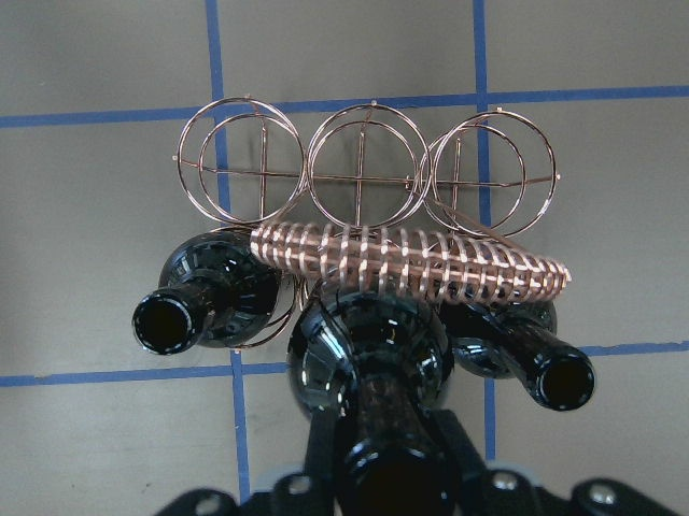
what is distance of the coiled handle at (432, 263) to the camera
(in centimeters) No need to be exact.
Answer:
14 centimeters
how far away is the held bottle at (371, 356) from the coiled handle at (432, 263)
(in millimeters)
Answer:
59 millimeters
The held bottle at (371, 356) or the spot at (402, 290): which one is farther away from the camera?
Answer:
The held bottle at (371, 356)
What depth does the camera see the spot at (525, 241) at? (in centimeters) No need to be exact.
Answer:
46 centimeters
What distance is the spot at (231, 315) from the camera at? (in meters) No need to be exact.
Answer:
0.27 meters
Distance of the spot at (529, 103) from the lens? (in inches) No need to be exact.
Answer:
18 inches
